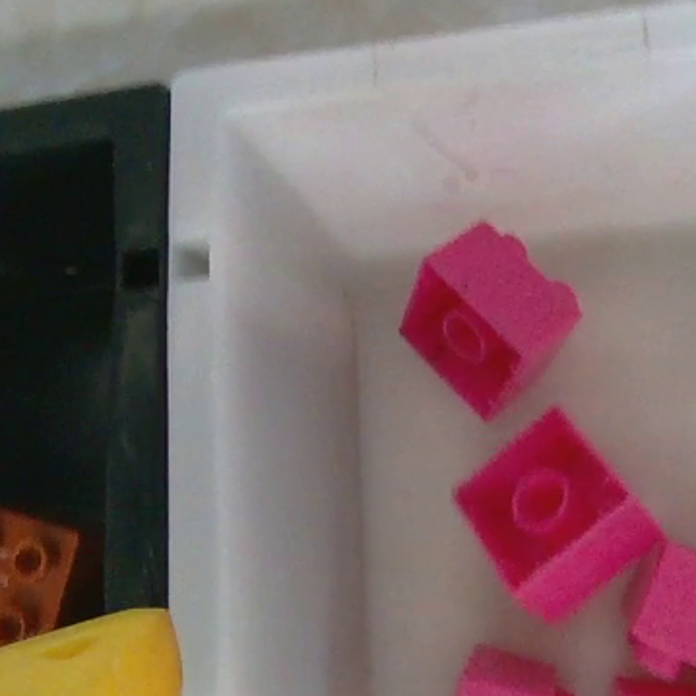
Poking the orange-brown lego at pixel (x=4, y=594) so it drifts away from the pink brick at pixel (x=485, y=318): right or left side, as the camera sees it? right
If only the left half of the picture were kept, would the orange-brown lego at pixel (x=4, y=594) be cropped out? no
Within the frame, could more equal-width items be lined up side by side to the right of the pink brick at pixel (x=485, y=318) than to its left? no
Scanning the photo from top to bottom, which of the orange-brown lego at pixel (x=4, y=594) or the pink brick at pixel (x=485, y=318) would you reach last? the orange-brown lego
